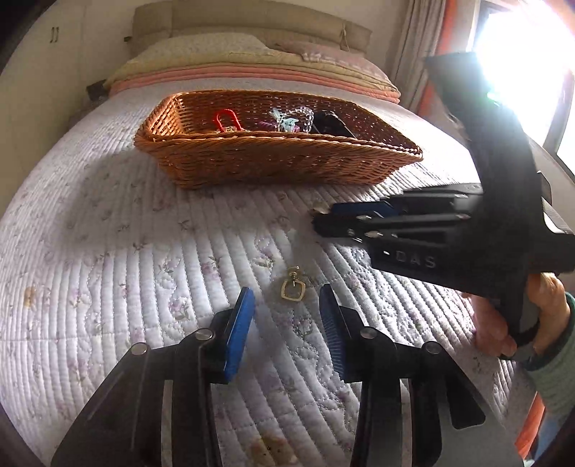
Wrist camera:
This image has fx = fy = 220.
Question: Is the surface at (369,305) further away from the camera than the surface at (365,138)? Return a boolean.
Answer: false

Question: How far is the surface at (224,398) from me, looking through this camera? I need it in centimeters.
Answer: 9 cm

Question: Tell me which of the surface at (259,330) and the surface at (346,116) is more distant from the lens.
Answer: the surface at (346,116)

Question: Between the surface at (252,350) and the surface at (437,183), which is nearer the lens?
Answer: the surface at (252,350)

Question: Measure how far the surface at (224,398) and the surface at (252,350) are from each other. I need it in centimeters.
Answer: 3 cm

